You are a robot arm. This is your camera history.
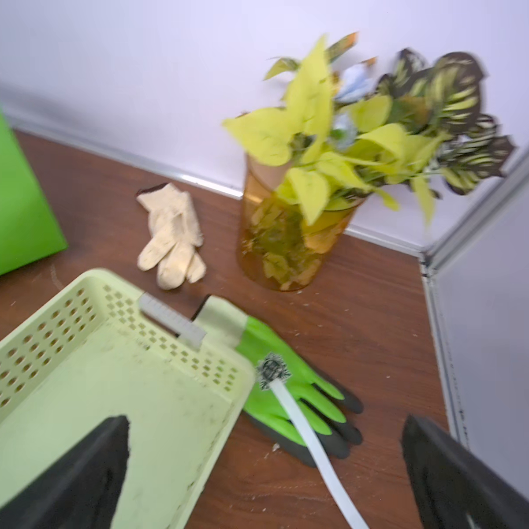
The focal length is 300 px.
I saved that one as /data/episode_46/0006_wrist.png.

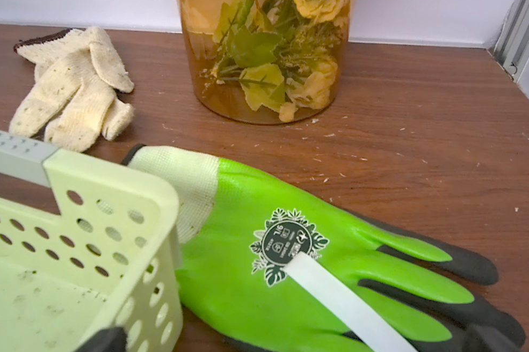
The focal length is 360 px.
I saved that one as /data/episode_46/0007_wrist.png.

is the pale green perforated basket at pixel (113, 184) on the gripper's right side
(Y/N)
N
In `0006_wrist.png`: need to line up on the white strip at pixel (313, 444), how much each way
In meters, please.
0.066 to the right and 0.222 down
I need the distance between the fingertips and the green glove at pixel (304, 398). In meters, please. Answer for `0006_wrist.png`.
0.285
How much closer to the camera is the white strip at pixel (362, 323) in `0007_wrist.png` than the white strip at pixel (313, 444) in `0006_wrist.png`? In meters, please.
0.154
